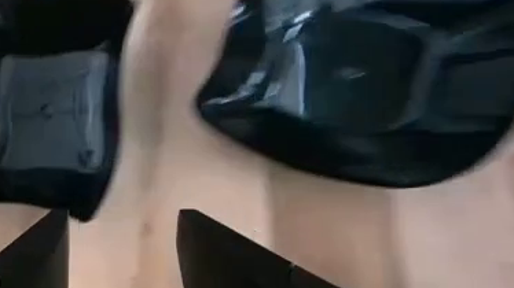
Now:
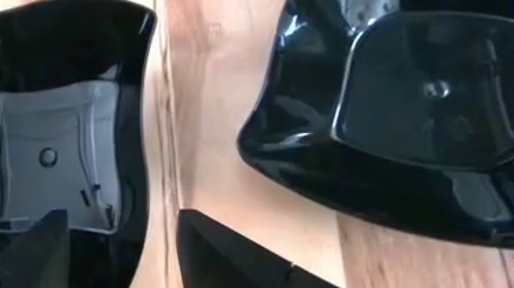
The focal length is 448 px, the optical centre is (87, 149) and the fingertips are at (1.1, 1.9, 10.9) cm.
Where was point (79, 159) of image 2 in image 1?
[71, 114]
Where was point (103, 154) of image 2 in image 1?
[91, 110]
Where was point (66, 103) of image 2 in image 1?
[64, 67]
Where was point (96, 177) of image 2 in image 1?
[85, 129]
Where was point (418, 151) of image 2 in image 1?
[328, 115]
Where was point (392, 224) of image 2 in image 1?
[308, 168]
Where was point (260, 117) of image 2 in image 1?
[210, 83]
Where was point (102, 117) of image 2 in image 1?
[93, 80]
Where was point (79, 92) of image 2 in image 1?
[75, 59]
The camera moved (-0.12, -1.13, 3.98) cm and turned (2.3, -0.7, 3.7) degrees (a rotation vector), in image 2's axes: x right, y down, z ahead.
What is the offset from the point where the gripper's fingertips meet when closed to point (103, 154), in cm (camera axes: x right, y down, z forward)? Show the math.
In image 1: (91, 110)
Lens distortion: small
Corrected for the turn = (91, 110) rotated by (-2.3, 0.7, -3.7) degrees = (95, 128)
Parallax in y = 128 − 154 = -26 px
Pixels from centre = 128 − 149 = -21 px
Depth = (focal length × move down − pixels from centre × move ahead) ÷ parallax = (448 × (-1.13) − (-21) × 3.98) ÷ (-26) = (-506.24 − (-83.58)) ÷ (-26) = -422.66 ÷ (-26) = 16.3 cm
Right of the camera = (x − centre x) × depth ÷ focal length = (103 − 87) × 16.3 ÷ 448 = 0.6 cm
Down from the camera = (y − centre y) × depth ÷ focal length = (154 − 149) × 16.3 ÷ 448 = 0.2 cm
Offset = (right, down, depth) − fingertips = (0.6, 0.2, 16.3) − (1.1, 1.9, 10.9) = (-0.5, -1.7, 5.4) cm
Is that point where the fingertips would close? no
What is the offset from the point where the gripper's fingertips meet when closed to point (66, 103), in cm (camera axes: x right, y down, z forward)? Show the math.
In image 1: (64, 67)
Lens distortion: small
Corrected for the turn = (64, 67) rotated by (-2.3, 0.7, -3.7) degrees = (65, 87)
Parallax in y = 87 − 103 = -16 px
Pixels from centre = 87 − 149 = -62 px
Depth = (focal length × move down − pixels from centre × move ahead) ÷ parallax = (448 × (-1.13) − (-62) × 3.98) ÷ (-16) = (-506.24 − (-246.76)) ÷ (-16) = -259.48 ÷ (-16) = 16.2 cm
Right of the camera = (x − centre x) × depth ÷ focal length = (66 − 87) × 16.2 ÷ 448 = -0.8 cm
Down from the camera = (y − centre y) × depth ÷ focal length = (103 − 149) × 16.2 ÷ 448 = -1.7 cm
Offset = (right, down, depth) − fingertips = (-0.8, -1.7, 16.2) − (1.1, 1.9, 10.9) = (-1.9, -3.6, 5.3) cm
Is that point where the fingertips would close? no
